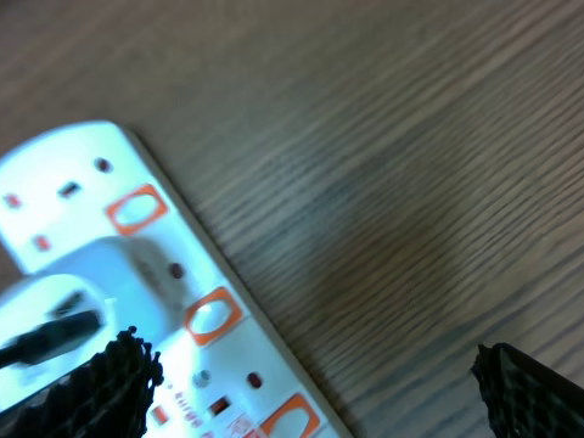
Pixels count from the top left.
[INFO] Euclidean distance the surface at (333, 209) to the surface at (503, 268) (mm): 83
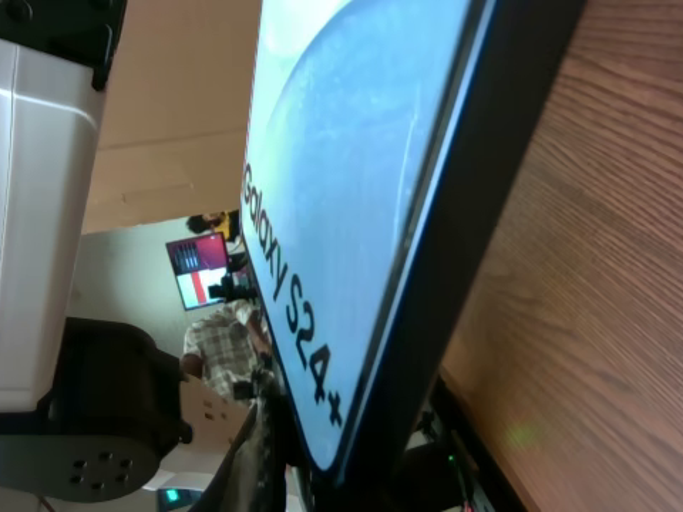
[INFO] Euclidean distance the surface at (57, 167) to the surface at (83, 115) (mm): 23
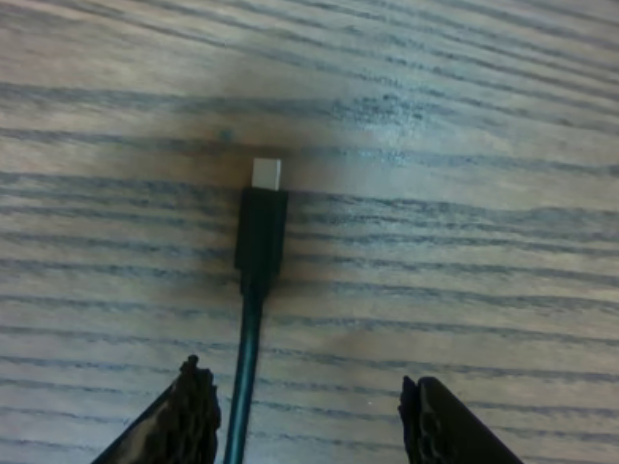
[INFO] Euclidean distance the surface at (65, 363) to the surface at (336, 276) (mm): 70
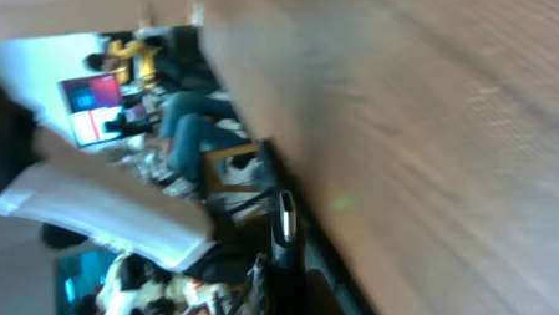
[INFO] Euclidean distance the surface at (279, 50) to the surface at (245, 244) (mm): 240
